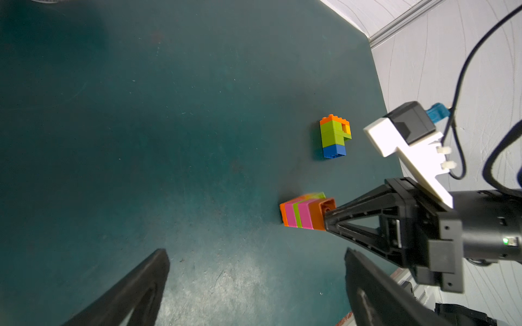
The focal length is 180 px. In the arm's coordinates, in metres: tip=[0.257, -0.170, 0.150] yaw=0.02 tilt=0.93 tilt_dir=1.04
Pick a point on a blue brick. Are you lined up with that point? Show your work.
Blue brick: at (336, 151)
Going straight down, the gripper lands at: (188, 237)
Offset right in the picture ≈ 0.251 m
Offset up in the picture ≈ 0.132 m
Picture right, in the arm's axes = (cos(yaw), sin(yaw)) = (cos(0.02), sin(0.02)) = (1.000, 0.020)
Picture up, in the arm's axes = (-sin(yaw), cos(yaw)) = (-0.020, 1.000)
Move = offset right × picture right + offset up × picture up = 0.251 × (1.000, 0.020) + 0.132 × (-0.020, 1.000) = (0.248, 0.137) m
New position = tip + move = (0.257, -0.170) + (0.248, 0.137) = (0.505, -0.033) m
Distance to move = √(0.248² + 0.137²) = 0.283 m
Lined up (within 0.02 m)? 0.283 ≥ 0.02, so no
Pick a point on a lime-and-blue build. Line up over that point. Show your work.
Lime-and-blue build: at (336, 132)
Going straight down, the gripper lands at: (188, 237)
Offset right in the picture ≈ 0.254 m
Offset up in the picture ≈ 0.167 m
Picture right, in the arm's axes = (cos(yaw), sin(yaw)) = (cos(0.02), sin(0.02)) = (1.000, 0.020)
Picture up, in the arm's axes = (-sin(yaw), cos(yaw)) = (-0.020, 1.000)
Move = offset right × picture right + offset up × picture up = 0.254 × (1.000, 0.020) + 0.167 × (-0.020, 1.000) = (0.251, 0.172) m
New position = tip + move = (0.257, -0.170) + (0.251, 0.172) = (0.508, 0.002) m
Distance to move = √(0.251² + 0.172²) = 0.304 m
Already lined up (within 0.02 m)? 0.304 ≥ 0.02, so no
